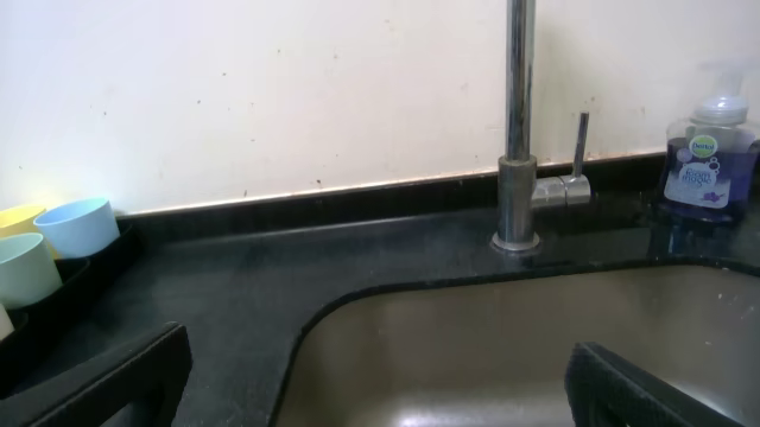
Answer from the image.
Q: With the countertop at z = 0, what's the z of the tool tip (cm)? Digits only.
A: 16.7
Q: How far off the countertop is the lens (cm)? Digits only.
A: 24.2
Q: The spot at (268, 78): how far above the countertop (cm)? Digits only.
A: 19.7
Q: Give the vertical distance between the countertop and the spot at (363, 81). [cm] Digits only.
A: 17.9
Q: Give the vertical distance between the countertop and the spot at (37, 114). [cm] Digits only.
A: 19.3
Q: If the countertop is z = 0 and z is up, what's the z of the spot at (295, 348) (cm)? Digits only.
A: 0.0
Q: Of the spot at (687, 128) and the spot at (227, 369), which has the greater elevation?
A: spot at (687, 128)
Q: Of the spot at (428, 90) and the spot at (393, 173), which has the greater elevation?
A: spot at (428, 90)
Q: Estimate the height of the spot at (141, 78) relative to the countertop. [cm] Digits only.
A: 21.7
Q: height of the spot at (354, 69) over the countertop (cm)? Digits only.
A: 19.3
